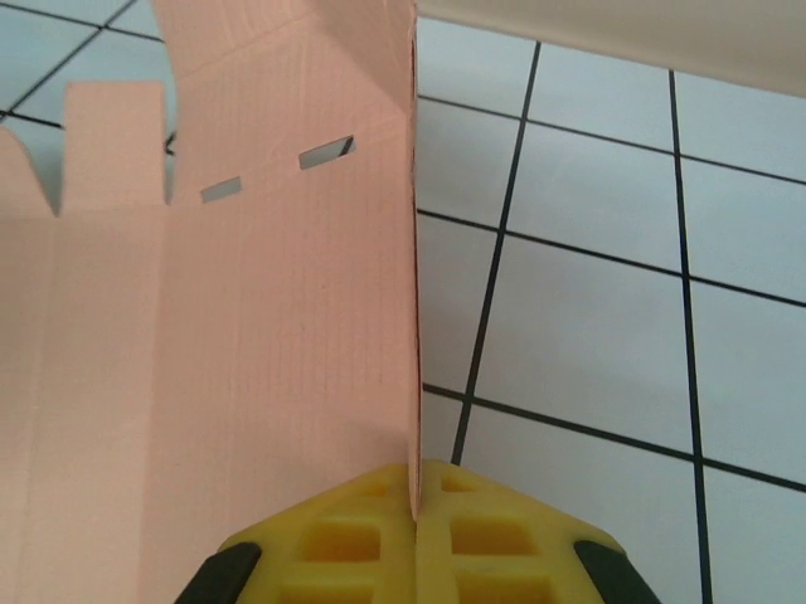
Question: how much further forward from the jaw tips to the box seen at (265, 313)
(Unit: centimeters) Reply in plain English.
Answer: The forward offset of the box seen at (265, 313) from the gripper's fingertips along the gripper's axis is 5.4 centimeters.

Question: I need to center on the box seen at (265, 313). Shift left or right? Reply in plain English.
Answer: To center on the box seen at (265, 313), the arm must translate left.

